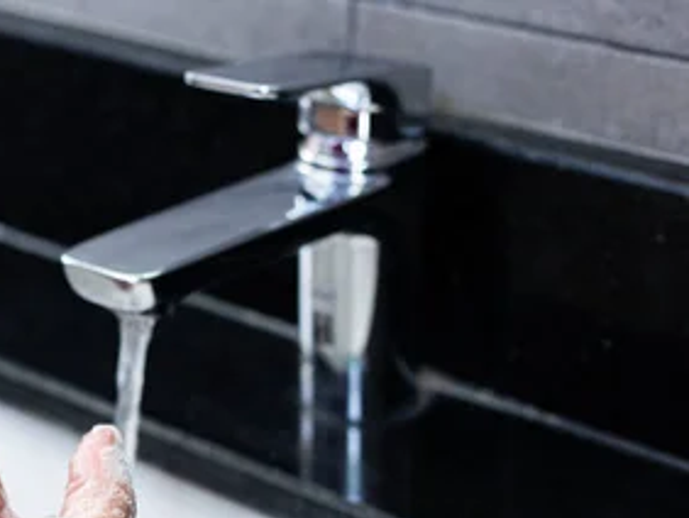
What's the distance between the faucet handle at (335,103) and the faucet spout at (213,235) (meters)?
0.08 meters

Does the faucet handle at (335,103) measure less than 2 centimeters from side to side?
No

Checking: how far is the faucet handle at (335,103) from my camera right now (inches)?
42 inches

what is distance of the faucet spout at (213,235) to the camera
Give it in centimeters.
103 centimeters

